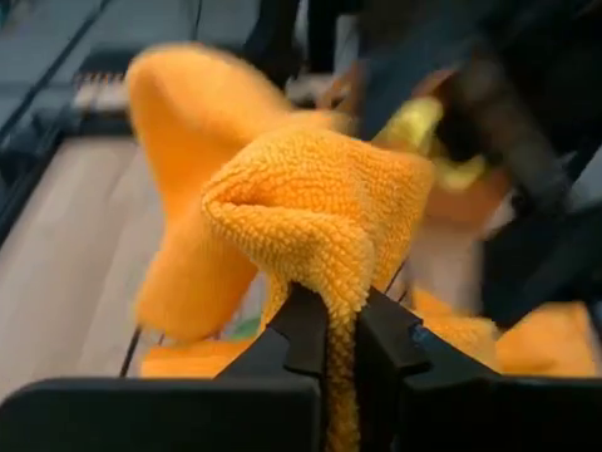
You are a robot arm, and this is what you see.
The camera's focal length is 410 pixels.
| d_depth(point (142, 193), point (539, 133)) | 45.8 centimeters |
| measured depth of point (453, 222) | 56.7 centimeters |
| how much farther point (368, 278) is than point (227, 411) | 5.8 centimeters |
